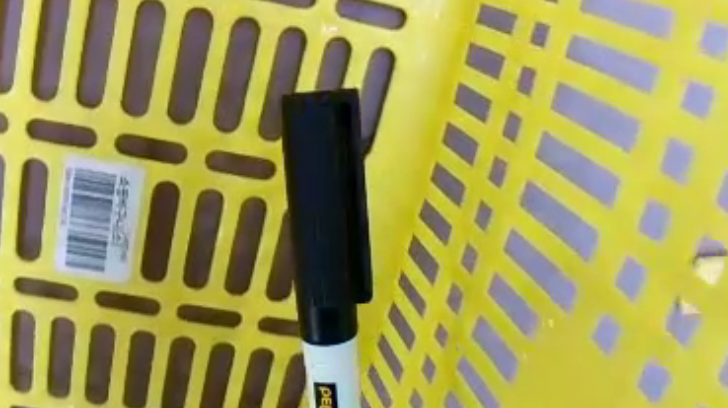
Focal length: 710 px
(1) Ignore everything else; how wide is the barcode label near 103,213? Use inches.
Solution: 0.9 in
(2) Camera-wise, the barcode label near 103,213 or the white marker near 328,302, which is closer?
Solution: the white marker
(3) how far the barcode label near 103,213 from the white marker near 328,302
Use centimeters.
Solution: 10.6 cm
